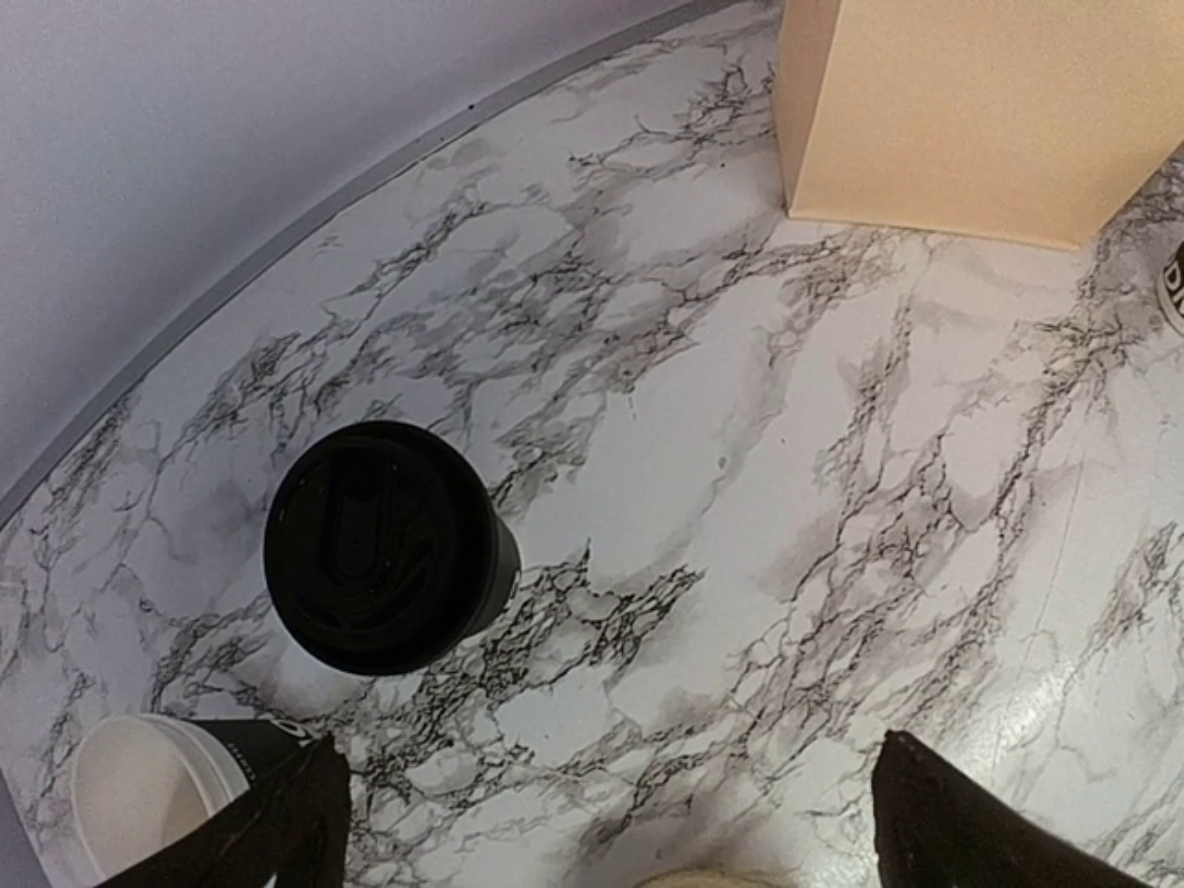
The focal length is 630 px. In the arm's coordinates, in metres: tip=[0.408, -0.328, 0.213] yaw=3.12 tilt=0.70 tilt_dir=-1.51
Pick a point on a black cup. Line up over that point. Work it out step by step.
Black cup: at (393, 563)
Going straight down, the gripper lands at: (639, 680)
Gap right in the image ≈ -0.074 m
Gap up in the image ≈ 0.045 m
Image right, in the arm's axes = (cos(yaw), sin(yaw)) = (cos(3.12), sin(3.12)) = (-1.000, 0.022)
Image up, in the arm's axes = (-sin(yaw), cos(yaw)) = (-0.022, -1.000)
Move = gap right · image right + gap up · image up = -0.074 · (-1.000, 0.022) + 0.045 · (-0.022, -1.000) = (0.073, -0.047) m
Target = tip + move = (0.408, -0.328) + (0.073, -0.047) = (0.481, -0.375) m
Length of the move = √(0.073² + (-0.047)²) = 0.087 m
Lined up to begin with (within 0.02 m)? 0.087 ≥ 0.02, so no
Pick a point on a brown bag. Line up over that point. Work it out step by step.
Brown bag: at (1001, 119)
Going straight down, the gripper lands at: (639, 680)
Gap right in the image ≈ 0.189 m
Gap up in the image ≈ 0.243 m
Image right, in the arm's axes = (cos(yaw), sin(yaw)) = (cos(3.12), sin(3.12)) = (-1.000, 0.022)
Image up, in the arm's axes = (-sin(yaw), cos(yaw)) = (-0.022, -1.000)
Move = gap right · image right + gap up · image up = 0.189 · (-1.000, 0.022) + 0.243 · (-0.022, -1.000) = (-0.194, -0.239) m
Target = tip + move = (0.408, -0.328) + (-0.194, -0.239) = (0.214, -0.567) m
Length of the move = √((-0.194)² + (-0.239)²) = 0.308 m
Lined up to begin with (within 0.02 m)? 0.308 ≥ 0.02, so no
